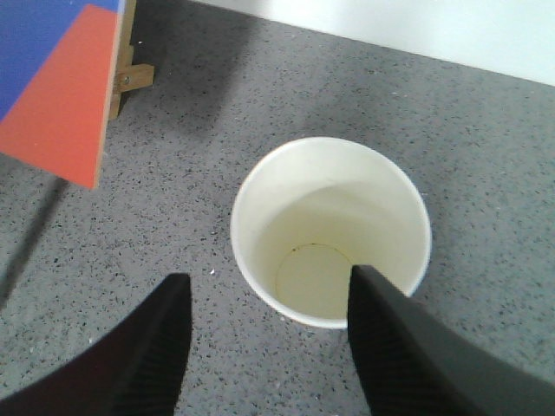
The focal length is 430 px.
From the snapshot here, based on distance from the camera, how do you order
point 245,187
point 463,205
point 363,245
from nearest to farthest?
1. point 245,187
2. point 363,245
3. point 463,205

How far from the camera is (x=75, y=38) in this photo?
188 millimetres

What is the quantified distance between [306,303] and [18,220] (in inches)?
9.31

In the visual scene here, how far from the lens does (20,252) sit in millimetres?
332

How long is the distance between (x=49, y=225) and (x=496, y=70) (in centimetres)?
39.7

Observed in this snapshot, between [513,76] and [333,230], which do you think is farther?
[513,76]

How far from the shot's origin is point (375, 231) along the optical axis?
247 mm

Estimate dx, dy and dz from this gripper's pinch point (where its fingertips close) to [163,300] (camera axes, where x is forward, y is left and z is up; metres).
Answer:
(-0.024, 0.023, 0.005)

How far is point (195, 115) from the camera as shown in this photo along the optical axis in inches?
15.16

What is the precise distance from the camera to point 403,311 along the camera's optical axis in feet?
0.30

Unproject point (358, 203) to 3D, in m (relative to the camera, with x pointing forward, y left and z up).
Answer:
(0.249, -0.053, -0.009)

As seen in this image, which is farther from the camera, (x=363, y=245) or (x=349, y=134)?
(x=349, y=134)

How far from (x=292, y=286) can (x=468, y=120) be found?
0.21m

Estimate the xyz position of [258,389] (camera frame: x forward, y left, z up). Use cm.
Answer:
(28.5, 0.5, -13.4)

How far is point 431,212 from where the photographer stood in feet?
1.09

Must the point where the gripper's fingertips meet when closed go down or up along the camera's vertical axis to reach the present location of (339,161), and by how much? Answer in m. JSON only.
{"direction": "up", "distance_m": 0.045}

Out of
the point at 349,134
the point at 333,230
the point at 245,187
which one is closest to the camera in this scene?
the point at 245,187

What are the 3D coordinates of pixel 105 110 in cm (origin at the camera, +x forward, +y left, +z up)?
(19.1, 7.2, 3.4)

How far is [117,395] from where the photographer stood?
6.4 cm

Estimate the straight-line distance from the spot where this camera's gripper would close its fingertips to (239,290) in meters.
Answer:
0.20

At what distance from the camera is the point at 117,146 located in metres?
0.37

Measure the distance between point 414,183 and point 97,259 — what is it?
0.26 meters

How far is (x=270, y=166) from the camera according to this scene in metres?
0.23

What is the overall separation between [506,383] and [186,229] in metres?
0.29

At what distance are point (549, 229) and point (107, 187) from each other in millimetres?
345

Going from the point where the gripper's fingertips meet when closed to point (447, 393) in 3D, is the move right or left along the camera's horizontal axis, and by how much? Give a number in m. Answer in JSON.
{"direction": "right", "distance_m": 0.026}

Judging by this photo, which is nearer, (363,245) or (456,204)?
(363,245)
